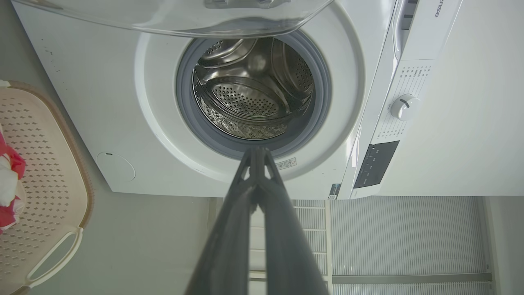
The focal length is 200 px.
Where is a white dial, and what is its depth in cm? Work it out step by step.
Pixel: (406, 105)
Opposite edges: (399, 118), (412, 95)
Size in pixels = sqrt((412 - 399)**2 + (118 - 95)**2) = 26 px
True size ~ 5.4 cm
Distance = focal length * true size / size in pixels = 200 * 5.4 / 26 = 41.5 cm
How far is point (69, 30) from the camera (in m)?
0.374
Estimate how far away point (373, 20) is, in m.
0.346
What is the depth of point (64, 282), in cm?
49.4
